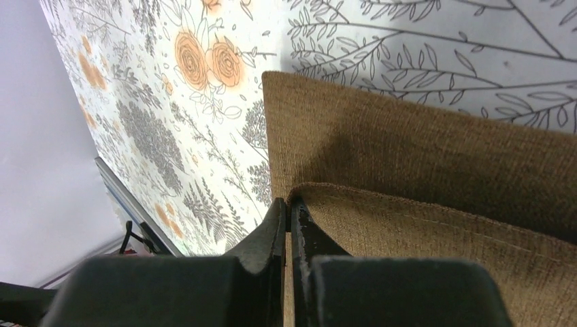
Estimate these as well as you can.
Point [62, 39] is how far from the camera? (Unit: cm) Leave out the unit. 40.8
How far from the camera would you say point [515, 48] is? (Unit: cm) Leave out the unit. 8.3
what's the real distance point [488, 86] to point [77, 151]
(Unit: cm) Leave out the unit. 70.4
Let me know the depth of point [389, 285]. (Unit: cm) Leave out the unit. 3.2
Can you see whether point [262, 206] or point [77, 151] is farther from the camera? point [77, 151]
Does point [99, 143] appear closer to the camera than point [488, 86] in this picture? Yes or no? No
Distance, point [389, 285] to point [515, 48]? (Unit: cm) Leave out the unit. 8.7
